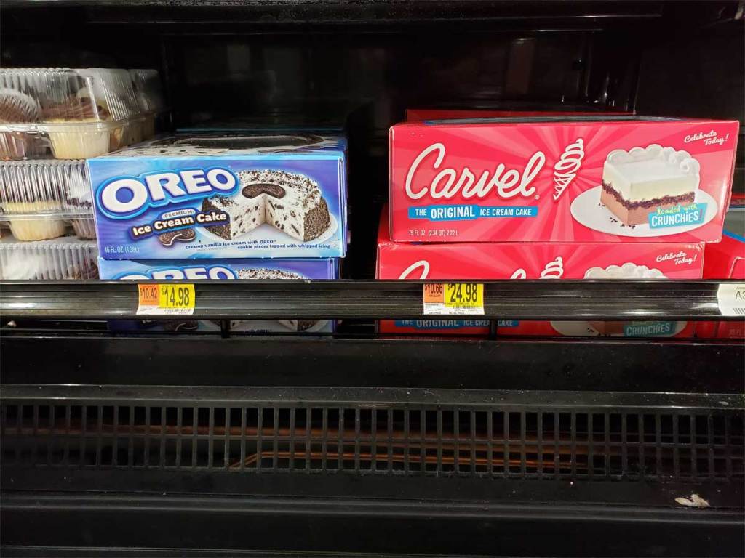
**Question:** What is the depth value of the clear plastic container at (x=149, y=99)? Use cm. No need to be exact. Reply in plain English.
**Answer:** Measured from the camera, the clear plastic container at (x=149, y=99) is 85 centimetres away.

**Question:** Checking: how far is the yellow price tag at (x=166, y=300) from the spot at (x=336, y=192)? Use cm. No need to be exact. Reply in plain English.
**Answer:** The straight-line distance between the yellow price tag at (x=166, y=300) and the spot at (x=336, y=192) is 18 centimetres.

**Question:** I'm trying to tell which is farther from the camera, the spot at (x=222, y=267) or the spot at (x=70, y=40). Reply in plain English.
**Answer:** Between the spot at (x=222, y=267) and the spot at (x=70, y=40), the greater distance from the camera belongs to the spot at (x=70, y=40).

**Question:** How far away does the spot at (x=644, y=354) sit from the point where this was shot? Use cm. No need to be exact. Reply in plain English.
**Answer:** The estimated depth of the spot at (x=644, y=354) from the camera is 70 centimetres.

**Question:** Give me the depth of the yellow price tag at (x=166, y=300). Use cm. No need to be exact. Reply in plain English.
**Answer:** The estimated depth of the yellow price tag at (x=166, y=300) from the camera is 67 centimetres.

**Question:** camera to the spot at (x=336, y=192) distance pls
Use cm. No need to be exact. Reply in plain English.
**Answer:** The distance from the camera to the spot at (x=336, y=192) comes out to 67 centimetres.

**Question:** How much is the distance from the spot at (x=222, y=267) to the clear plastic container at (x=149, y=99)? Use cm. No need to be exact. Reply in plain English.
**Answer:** As the crow flies, the spot at (x=222, y=267) to the clear plastic container at (x=149, y=99) is 27 centimetres.

